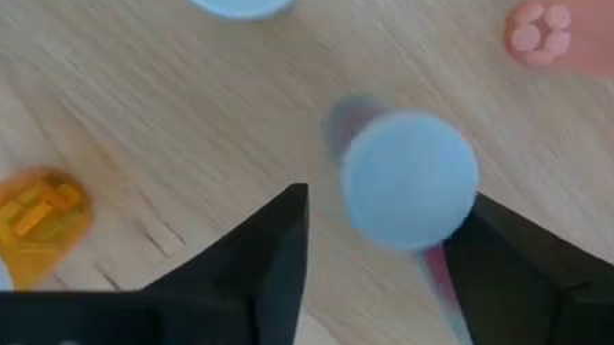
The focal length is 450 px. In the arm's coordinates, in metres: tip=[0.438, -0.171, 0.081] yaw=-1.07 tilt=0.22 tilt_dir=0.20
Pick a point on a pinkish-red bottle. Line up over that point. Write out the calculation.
Pinkish-red bottle: pixel (409, 179)
Where the gripper would land: (376, 201)
Offset right in the picture ≈ 0.002 m
Offset up in the picture ≈ 0.012 m
Picture right, in the arm's axes = (cos(yaw), sin(yaw)) = (cos(-1.07), sin(-1.07)) = (0.480, -0.877)
Picture up, in the arm's axes = (-sin(yaw), cos(yaw)) = (0.877, 0.480)
Move = offset right * picture right + offset up * picture up = 0.002 * (0.480, -0.877) + 0.012 * (0.877, 0.480) = (0.011, 0.004) m
Goal = tip + move = (0.438, -0.171) + (0.011, 0.004) = (0.449, -0.167) m
Distance to move = sqrt(0.011^2 + 0.004^2) = 0.012 m
Lined up before the move (within 0.02 m)? 0.012 < 0.02, so yes
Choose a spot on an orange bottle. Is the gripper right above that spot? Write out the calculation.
Orange bottle: pixel (13, 213)
Where the gripper would land: (376, 201)
Offset right in the picture ≈ -0.119 m
Offset up in the picture ≈ -0.019 m
Picture right, in the arm's axes = (cos(yaw), sin(yaw)) = (cos(-1.07), sin(-1.07)) = (0.480, -0.877)
Picture up, in the arm's axes = (-sin(yaw), cos(yaw)) = (0.877, 0.480)
Move = offset right * picture right + offset up * picture up = -0.119 * (0.480, -0.877) + (-0.019) * (0.877, 0.480) = (-0.074, 0.095) m
Goal = tip + move = (0.438, -0.171) + (-0.074, 0.095) = (0.364, -0.076) m
Distance to move = sqrt((-0.074)^2 + 0.095^2) = 0.120 m
Lined up (within 0.02 m)? 0.120 >= 0.02, so no
